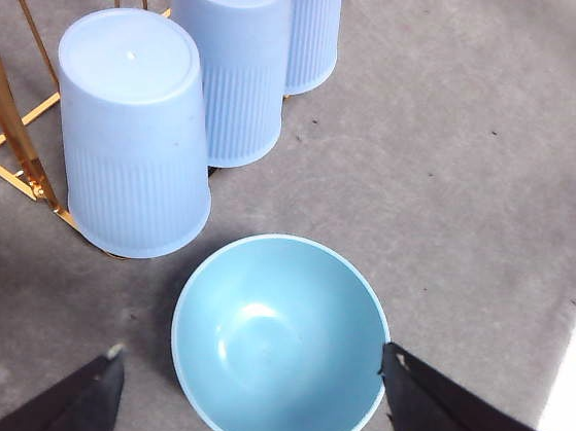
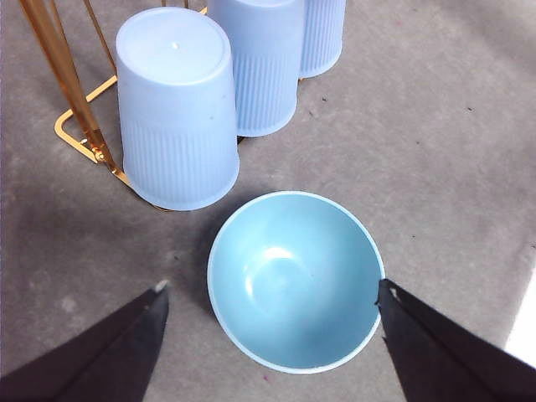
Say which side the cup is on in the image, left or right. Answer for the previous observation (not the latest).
Left.

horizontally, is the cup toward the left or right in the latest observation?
Left.

